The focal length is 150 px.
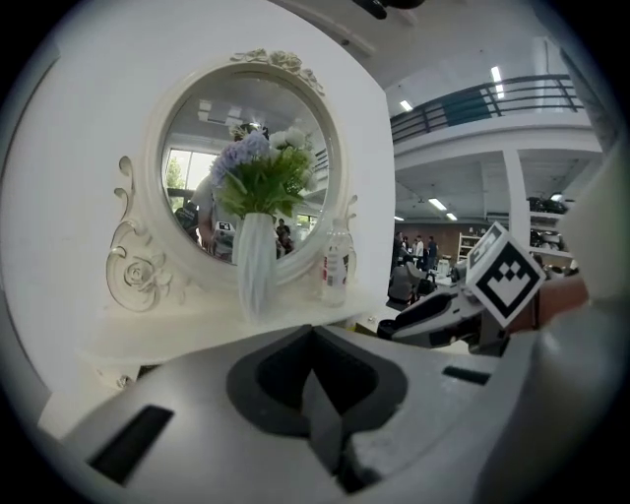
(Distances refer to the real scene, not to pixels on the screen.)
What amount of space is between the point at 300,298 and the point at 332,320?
0.115m

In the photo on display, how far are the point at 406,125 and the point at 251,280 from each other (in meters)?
3.742

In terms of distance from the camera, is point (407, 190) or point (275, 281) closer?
point (275, 281)

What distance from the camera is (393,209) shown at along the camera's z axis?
69.8cm

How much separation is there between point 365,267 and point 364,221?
17.8 cm

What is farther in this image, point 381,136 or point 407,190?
point 407,190

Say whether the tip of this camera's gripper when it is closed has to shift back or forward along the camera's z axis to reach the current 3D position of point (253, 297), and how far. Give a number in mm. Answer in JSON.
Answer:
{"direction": "forward", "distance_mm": 136}

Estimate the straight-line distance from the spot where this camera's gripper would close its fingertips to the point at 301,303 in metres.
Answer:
0.282

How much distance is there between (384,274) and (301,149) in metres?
0.658

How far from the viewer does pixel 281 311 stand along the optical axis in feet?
1.081

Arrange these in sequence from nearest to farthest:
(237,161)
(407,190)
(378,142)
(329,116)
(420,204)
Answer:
1. (237,161)
2. (329,116)
3. (378,142)
4. (407,190)
5. (420,204)

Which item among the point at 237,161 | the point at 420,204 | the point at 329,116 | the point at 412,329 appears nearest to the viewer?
the point at 412,329

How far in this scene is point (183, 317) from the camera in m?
0.239

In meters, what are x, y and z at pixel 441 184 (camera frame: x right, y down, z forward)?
(3.082, -1.631, 2.723)

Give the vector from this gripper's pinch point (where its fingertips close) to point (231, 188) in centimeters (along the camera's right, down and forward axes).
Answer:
(-13.3, -15.2, 9.3)

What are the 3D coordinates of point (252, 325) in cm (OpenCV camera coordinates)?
(-11.8, 14.3, 26.2)

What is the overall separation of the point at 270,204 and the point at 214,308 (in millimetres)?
252

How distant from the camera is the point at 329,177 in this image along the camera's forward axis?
17.59 inches

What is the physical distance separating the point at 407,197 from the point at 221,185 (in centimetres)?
482.8

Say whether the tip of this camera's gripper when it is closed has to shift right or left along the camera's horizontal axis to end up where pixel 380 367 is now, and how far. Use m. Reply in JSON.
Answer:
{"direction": "right", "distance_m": 0.022}

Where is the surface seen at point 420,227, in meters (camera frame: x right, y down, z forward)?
(4.056, -0.925, 4.840)

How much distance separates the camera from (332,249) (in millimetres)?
345

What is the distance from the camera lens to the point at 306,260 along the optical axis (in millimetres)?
384

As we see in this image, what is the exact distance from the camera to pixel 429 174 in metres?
2.373

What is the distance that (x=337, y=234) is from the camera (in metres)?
0.354

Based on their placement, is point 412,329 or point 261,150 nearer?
point 412,329

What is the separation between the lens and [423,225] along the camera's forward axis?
4.782 meters
